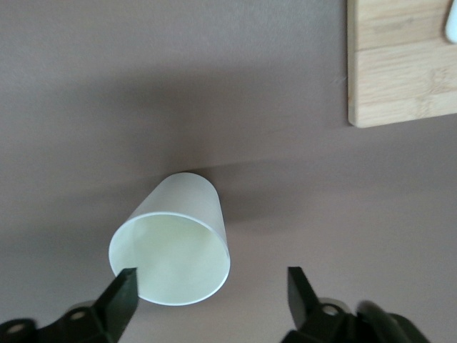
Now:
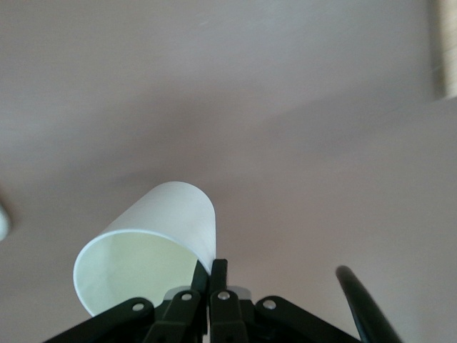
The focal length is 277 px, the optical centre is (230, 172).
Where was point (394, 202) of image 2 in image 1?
[273, 256]
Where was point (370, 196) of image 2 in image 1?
[238, 242]
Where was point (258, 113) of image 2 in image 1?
[65, 94]
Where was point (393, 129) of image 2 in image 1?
[275, 156]
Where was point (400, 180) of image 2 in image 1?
[283, 229]
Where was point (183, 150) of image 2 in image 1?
out of view
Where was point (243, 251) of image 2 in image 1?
[62, 283]
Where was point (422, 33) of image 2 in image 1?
[326, 16]
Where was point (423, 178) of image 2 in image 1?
[315, 231]
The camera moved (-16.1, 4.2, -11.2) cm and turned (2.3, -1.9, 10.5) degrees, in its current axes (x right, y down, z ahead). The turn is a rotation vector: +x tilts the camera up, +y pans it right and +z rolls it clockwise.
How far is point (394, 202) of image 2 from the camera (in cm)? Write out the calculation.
Same point in image 1: (273, 256)
Lens distortion: small
Without the rotation = (273, 256) rotated by (-2.3, 1.9, -10.5) degrees = (299, 259)
Shift in x = 299 − 394 = -95 px
Pixels from centre = 299 − 230 = 69 px
Depth = (focal length × move right − pixels from centre × move ahead) / shift = (277 × (-16.1) − 69 × (-11.2)) / (-95) = (-4459.7 − (-772.8)) / (-95) = -3686.9 / (-95) = 38.8 cm
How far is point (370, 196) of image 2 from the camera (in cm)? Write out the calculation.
Same point in image 1: (238, 242)
Lens distortion: small
Without the rotation = (238, 242) rotated by (-2.3, 1.9, -10.5) degrees = (261, 251)
Shift in x = 261 − 370 = -109 px
Pixels from centre = 261 − 230 = 31 px
Depth = (focal length × move right − pixels from centre × move ahead) / shift = (277 × (-16.1) − 31 × (-11.2)) / (-109) = (-4459.7 − (-347.2)) / (-109) = -4112.5 / (-109) = 37.7 cm
